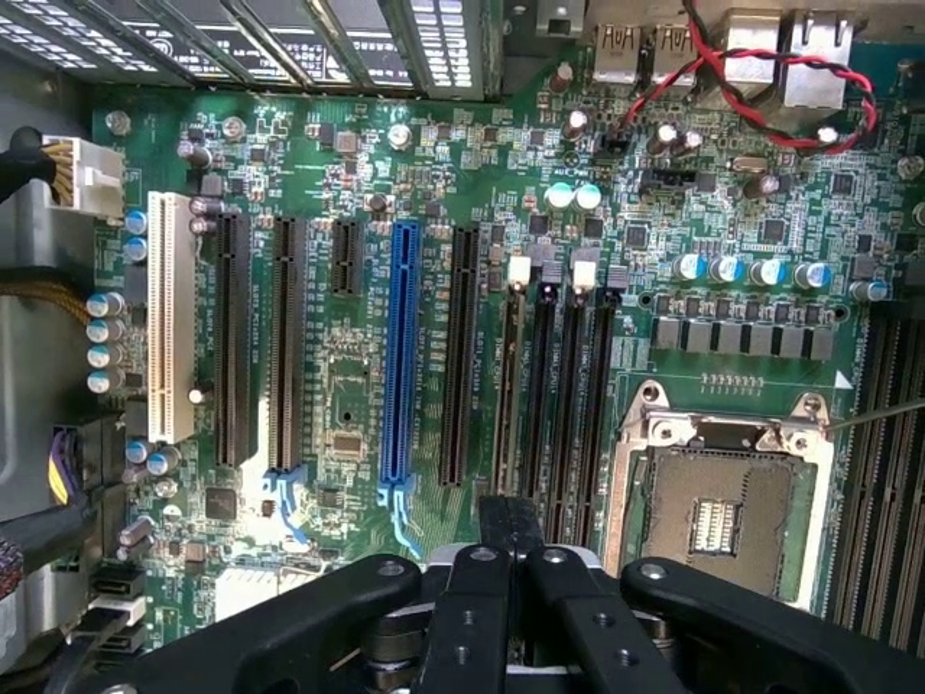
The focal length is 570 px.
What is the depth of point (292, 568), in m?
0.215
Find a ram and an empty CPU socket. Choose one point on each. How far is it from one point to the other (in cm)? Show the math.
Ram: pixel (506, 385), depth ≈ 20.2 cm
Empty CPU socket: pixel (716, 512), depth ≈ 20.4 cm
Gap in the image plane ≈ 8.9 cm
Depth gap = 20.4 − 20.2 = 0.2 cm
Total distance = √(gap in the image plane² + depth gap²) = √(8.9² + 0.2²) = 8.9 cm
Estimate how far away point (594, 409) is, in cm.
20.1
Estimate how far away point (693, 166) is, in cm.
19.1
